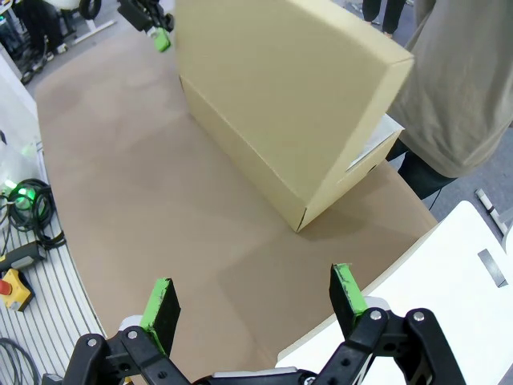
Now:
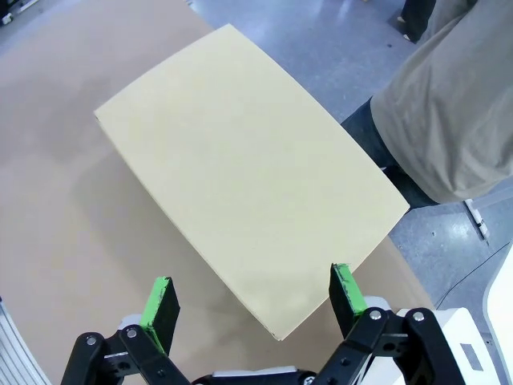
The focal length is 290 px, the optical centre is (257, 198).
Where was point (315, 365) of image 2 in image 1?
hidden
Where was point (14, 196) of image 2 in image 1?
[92, 144]
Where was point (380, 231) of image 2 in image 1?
[383, 137]
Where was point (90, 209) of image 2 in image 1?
[160, 150]
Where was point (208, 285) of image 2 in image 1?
[252, 203]
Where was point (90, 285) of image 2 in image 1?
[152, 204]
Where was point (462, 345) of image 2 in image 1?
[479, 254]
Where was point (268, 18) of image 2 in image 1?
hidden
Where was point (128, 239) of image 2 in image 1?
[190, 169]
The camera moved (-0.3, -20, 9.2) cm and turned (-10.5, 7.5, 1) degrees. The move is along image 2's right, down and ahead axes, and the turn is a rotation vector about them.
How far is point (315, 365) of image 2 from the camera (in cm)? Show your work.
Same point in image 1: hidden, so can't triangulate
Depth ≈ 37.2 cm
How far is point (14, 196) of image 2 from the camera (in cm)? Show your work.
Same point in image 1: (92, 144)
Lens distortion: too large to triangulate
Depth ≈ 37.5 cm
